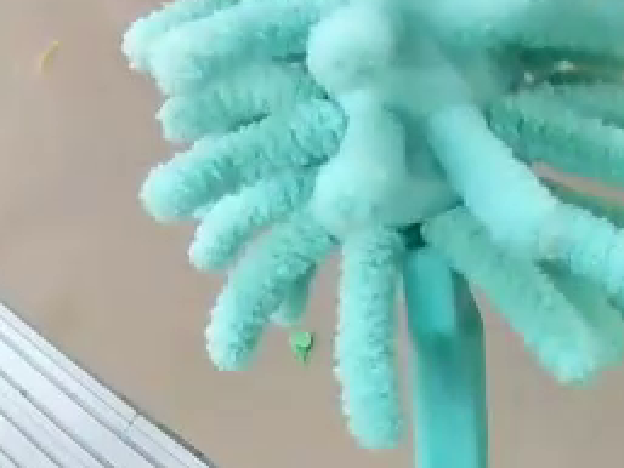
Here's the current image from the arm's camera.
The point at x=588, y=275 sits 9.7 centimeters from the camera.
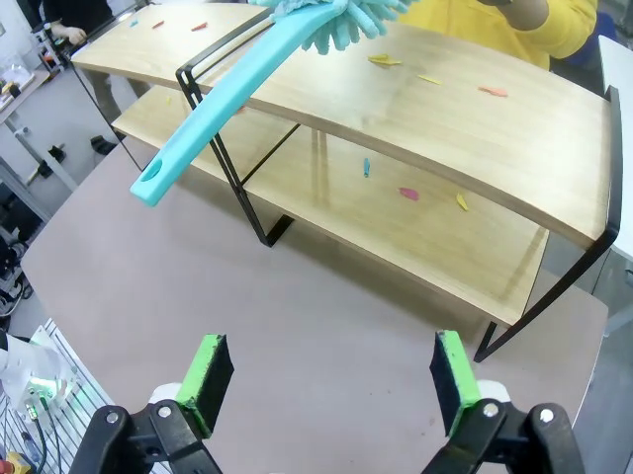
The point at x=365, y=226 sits 43.2 centimeters from the camera.
